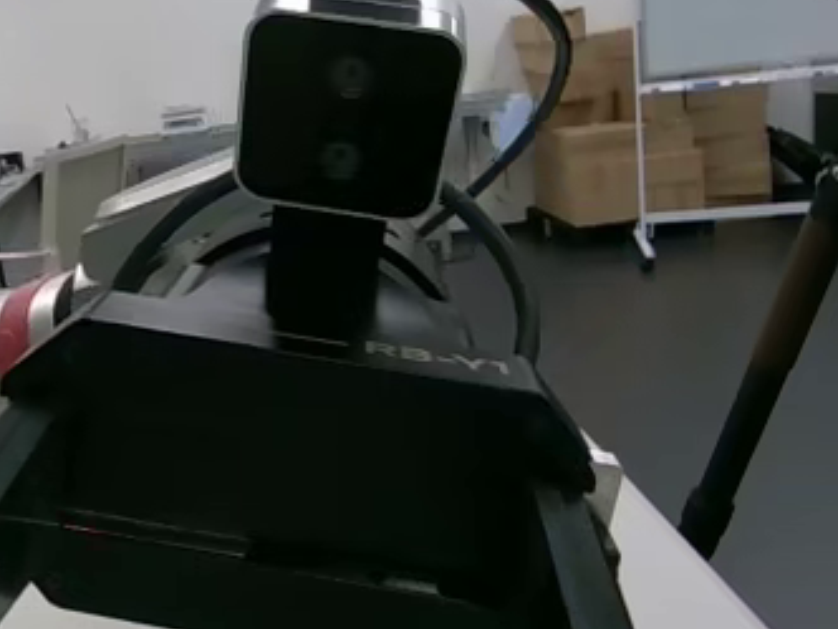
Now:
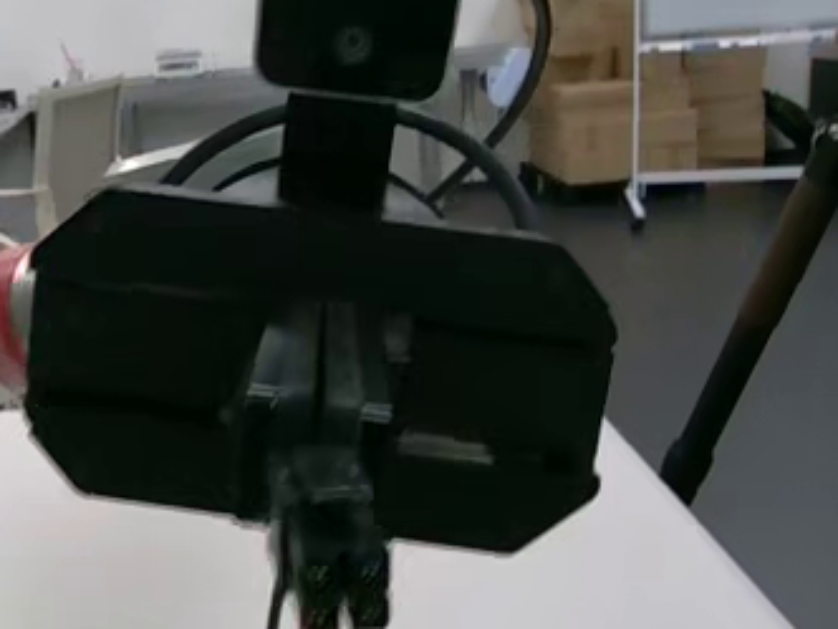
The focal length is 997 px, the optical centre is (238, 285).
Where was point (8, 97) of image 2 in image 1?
[15, 159]
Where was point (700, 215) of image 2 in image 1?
[710, 254]
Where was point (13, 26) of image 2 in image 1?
[19, 89]
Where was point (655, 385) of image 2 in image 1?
[673, 428]
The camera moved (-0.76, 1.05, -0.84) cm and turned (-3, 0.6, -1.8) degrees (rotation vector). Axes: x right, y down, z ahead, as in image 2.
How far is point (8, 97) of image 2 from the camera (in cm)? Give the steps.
Match in image 1: (15, 159)
Lens distortion: small
With the camera's turn undone = (15, 159) rotated by (3, -0.6, 1.8) degrees = (7, 98)
Parallax in x = 7 − 8 = -1 px, too small to triangulate
Estimated depth ≈ 486.4 cm
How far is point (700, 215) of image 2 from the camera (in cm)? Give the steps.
Match in image 1: (710, 254)
Lens distortion: small
With the camera's turn undone = (710, 254) rotated by (3, -0.6, 1.8) degrees = (700, 217)
Parallax in y = 217 − 215 = 2 px, too small to triangulate
Estimated depth ≈ 443.7 cm
